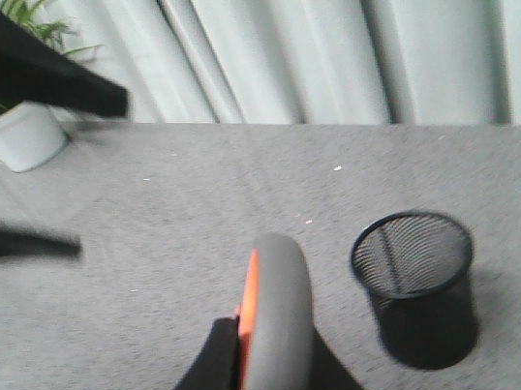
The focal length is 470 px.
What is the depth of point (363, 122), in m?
0.688
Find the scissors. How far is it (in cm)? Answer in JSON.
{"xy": [274, 281], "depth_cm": 8.2}
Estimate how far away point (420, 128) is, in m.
0.633
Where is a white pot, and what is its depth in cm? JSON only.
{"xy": [17, 131], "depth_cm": 100.0}
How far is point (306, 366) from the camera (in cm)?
7.5
